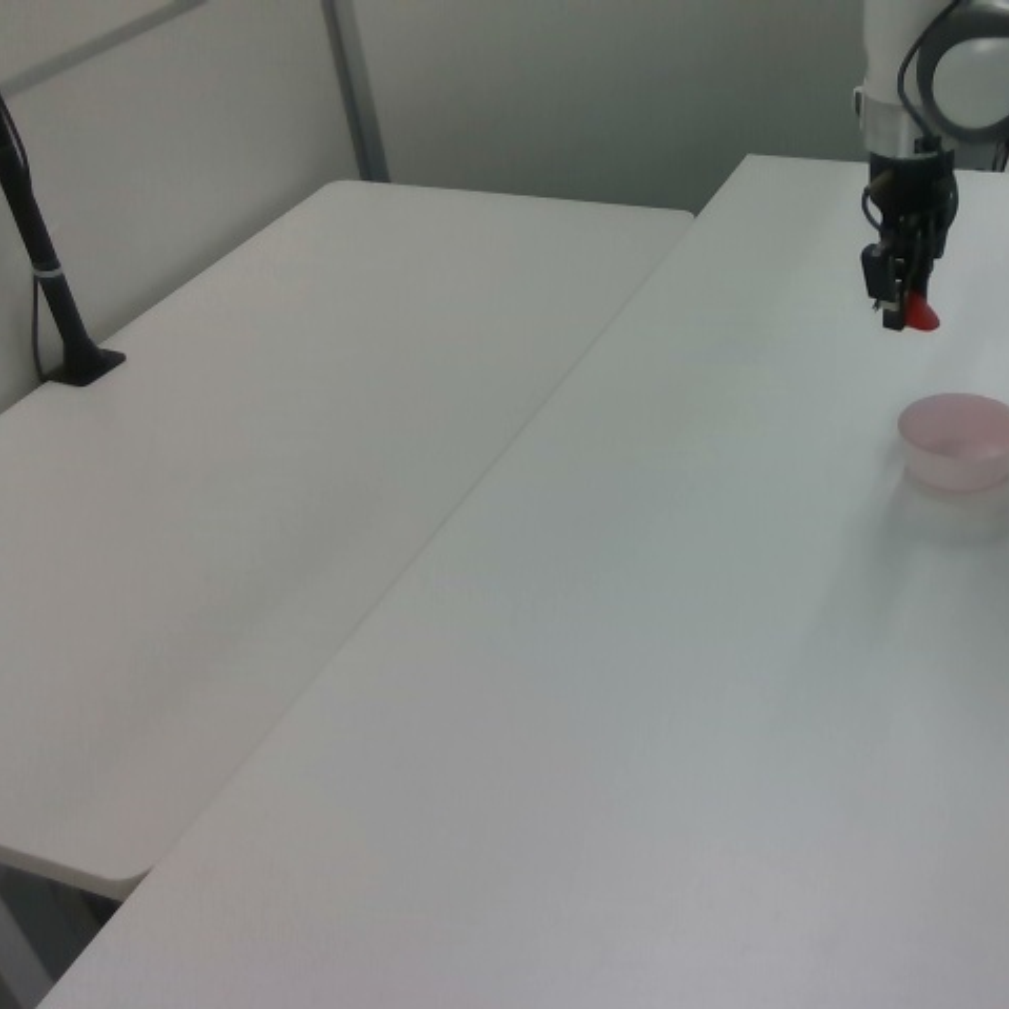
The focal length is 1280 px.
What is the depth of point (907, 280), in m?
1.20
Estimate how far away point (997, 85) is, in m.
0.95
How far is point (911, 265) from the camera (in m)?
1.19
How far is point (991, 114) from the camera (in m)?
0.96
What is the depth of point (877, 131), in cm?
111.2
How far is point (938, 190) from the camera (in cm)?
114.1
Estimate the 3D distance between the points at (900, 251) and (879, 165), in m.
0.08
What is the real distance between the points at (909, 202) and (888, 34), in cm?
15.1
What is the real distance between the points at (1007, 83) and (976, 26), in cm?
4.8
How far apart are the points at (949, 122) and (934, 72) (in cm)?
4.1
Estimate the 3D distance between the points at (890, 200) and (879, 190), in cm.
1.4
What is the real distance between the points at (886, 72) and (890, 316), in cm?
23.7
